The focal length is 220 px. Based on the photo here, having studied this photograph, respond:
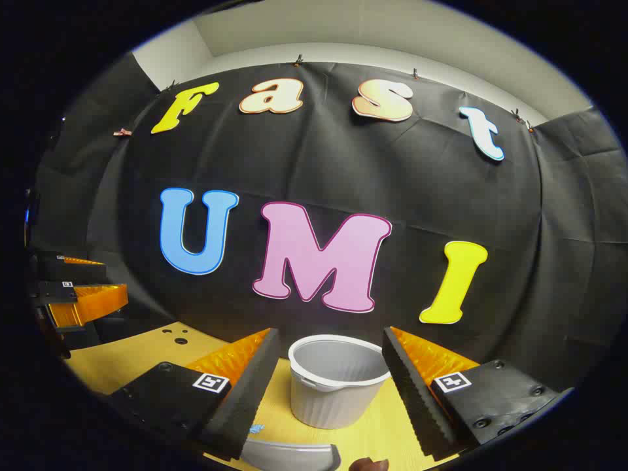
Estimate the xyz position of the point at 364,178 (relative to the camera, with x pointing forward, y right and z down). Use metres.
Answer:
(0.530, 0.132, -0.173)

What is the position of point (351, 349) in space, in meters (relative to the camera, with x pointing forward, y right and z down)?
(0.449, 0.090, 0.327)

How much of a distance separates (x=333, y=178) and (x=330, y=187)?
0.030 m

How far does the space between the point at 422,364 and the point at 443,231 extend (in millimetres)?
530

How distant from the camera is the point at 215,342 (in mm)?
671

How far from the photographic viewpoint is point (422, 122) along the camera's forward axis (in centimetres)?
50.1

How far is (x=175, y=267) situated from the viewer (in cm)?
64.3

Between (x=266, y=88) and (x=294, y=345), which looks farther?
(x=266, y=88)

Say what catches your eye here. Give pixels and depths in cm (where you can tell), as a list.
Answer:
- garbage bin (337, 379)
- desktop (177, 337): 61.3 cm
- blue scrap (256, 429)

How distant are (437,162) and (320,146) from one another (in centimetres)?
35.0

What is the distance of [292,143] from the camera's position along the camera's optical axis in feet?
1.831

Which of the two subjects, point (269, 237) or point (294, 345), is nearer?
point (294, 345)

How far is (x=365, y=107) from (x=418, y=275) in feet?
1.973

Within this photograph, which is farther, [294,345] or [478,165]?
[478,165]

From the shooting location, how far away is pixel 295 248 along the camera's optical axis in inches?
22.08

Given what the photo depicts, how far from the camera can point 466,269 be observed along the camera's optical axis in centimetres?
48.9

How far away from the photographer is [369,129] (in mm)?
528

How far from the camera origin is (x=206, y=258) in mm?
612
